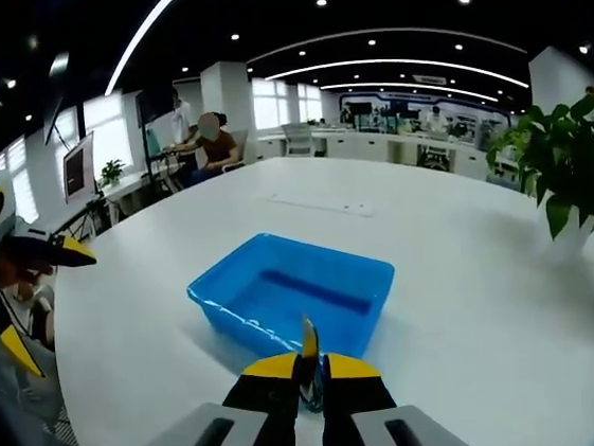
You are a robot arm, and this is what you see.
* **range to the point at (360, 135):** 228.2 centimetres
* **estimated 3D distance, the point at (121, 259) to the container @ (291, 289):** 38.8 centimetres
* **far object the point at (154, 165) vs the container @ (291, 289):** the point at (154, 165)
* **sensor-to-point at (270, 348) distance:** 15.6 centimetres
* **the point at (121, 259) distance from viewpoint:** 36.4 centimetres
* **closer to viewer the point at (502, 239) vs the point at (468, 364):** the point at (468, 364)
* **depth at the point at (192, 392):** 13.8 centimetres
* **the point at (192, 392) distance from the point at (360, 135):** 254.9 centimetres
